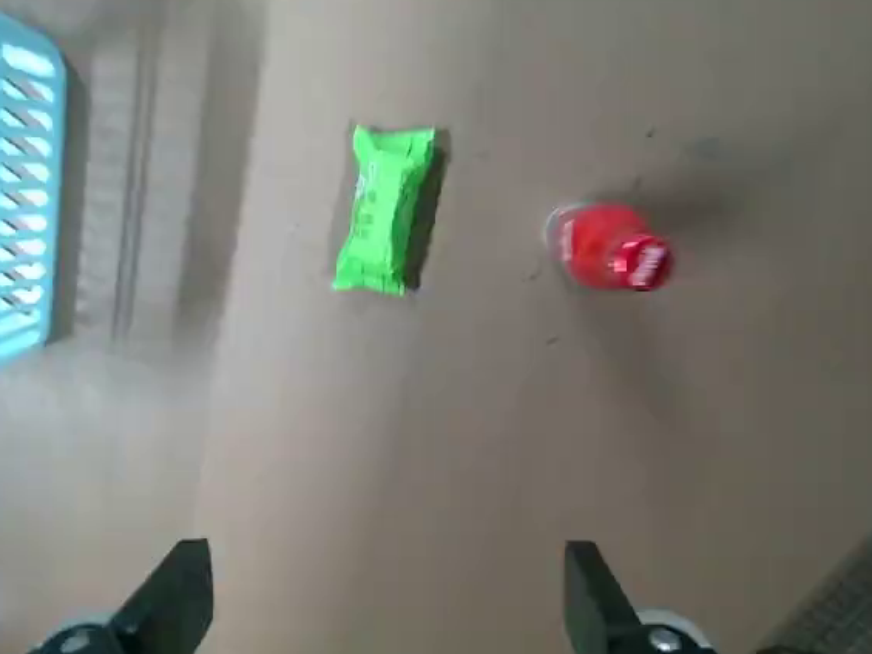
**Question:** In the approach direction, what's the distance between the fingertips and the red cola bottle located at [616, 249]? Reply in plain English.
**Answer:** Projected onto the approach axis, the distance from the fingertips to the red cola bottle located at [616, 249] comes to 15.2 centimeters.

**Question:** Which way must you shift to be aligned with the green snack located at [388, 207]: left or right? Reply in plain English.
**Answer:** In the photo, the green snack located at [388, 207] is found to the left of the gripper.

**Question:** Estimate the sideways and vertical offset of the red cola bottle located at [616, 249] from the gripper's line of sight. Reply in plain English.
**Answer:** Lining up the fingers on the red cola bottle located at [616, 249] means moving them 10.3 centimeters to the right and 8.2 centimeters up.

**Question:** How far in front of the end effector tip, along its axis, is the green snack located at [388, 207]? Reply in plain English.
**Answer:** The approach depth from the fingertips to the green snack located at [388, 207] is about 28.8 centimeters.

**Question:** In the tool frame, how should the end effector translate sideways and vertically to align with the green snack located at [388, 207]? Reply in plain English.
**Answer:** In gripper coordinates, pointing the fingers straight at the green snack located at [388, 207] calls for a shift of 1.9 centimeters to the left and 11.5 centimeters up.

